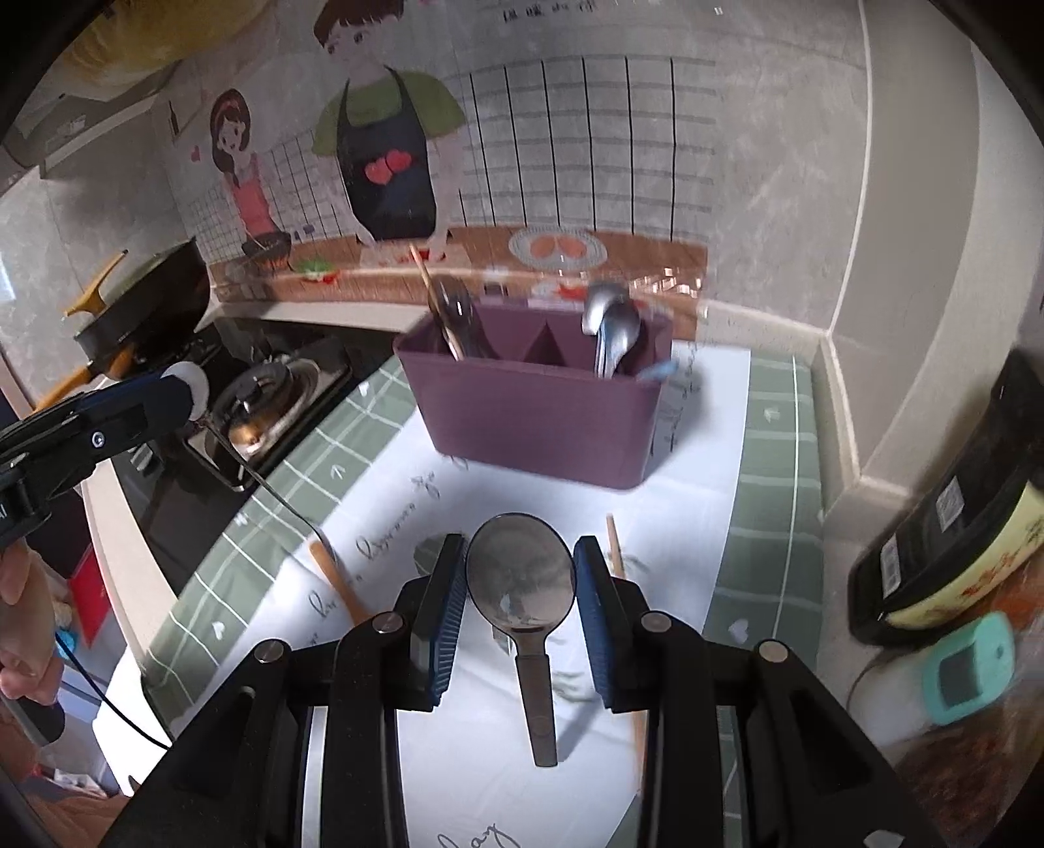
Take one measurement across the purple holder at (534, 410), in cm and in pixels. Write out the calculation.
Real span ≈ 12.6 cm
Edges: (523, 470), (535, 308)
Apparent span = √((535 − 523)² + (470 − 308)²) = 162 px
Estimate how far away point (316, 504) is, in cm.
31.9
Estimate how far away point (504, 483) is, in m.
0.32
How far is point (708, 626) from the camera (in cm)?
21.5
